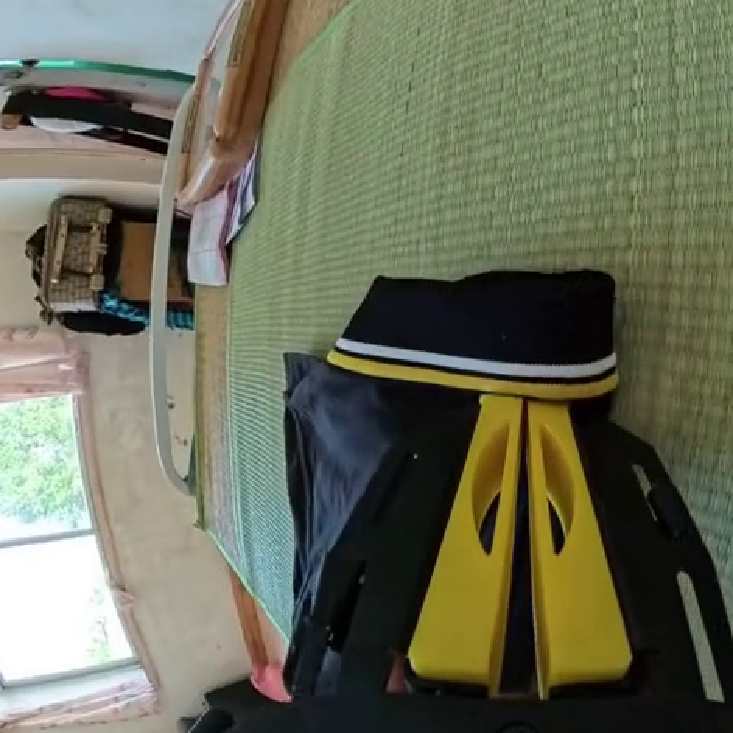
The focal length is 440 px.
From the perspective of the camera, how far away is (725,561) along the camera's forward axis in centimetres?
9.8

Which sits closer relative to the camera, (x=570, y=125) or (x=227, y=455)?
(x=570, y=125)

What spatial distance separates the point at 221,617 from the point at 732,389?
3.611 m

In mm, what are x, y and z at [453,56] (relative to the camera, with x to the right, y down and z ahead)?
(35, -177, 216)

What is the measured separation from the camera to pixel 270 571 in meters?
0.534

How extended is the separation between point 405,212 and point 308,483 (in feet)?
0.697

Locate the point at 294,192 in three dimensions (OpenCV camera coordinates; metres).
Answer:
(-0.076, -0.165, 0.418)

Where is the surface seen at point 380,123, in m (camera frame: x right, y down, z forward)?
(0.000, -0.164, 0.281)

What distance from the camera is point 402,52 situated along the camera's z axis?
0.863 feet

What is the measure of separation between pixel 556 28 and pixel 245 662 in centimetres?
398.1

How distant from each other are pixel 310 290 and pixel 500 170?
0.219m

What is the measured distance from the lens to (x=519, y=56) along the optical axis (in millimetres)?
175

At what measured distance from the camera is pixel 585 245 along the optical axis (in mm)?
147

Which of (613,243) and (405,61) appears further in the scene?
(405,61)

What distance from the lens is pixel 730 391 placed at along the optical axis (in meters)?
0.100

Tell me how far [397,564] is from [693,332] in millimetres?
115

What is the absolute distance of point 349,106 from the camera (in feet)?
1.062

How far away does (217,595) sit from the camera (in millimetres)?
2944

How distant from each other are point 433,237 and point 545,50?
0.110 m

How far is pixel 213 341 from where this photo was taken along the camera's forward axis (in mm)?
747

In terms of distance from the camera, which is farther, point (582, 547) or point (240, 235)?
point (240, 235)

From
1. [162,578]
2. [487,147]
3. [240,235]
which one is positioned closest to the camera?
[487,147]

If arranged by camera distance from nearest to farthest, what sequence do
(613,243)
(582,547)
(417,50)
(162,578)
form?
(582,547), (613,243), (417,50), (162,578)
